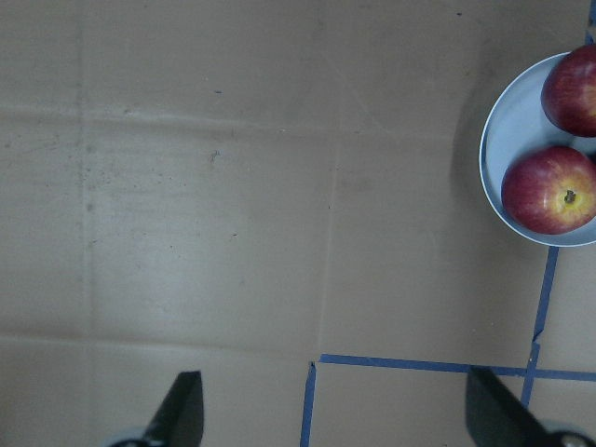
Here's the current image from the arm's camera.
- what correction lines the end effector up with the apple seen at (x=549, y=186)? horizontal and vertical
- right by 19.6 cm; up by 6.8 cm
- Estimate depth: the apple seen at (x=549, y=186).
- 36.3 cm
